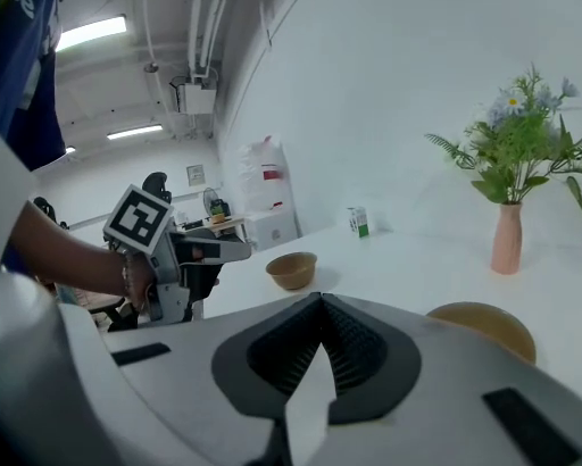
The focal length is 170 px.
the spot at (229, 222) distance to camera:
2.216 m
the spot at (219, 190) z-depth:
4.749 m
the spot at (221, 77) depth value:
2.264 m
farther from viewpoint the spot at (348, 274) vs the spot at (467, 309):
The spot at (348, 274)
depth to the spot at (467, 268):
0.230 m
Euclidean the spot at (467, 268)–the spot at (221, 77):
3.773 m
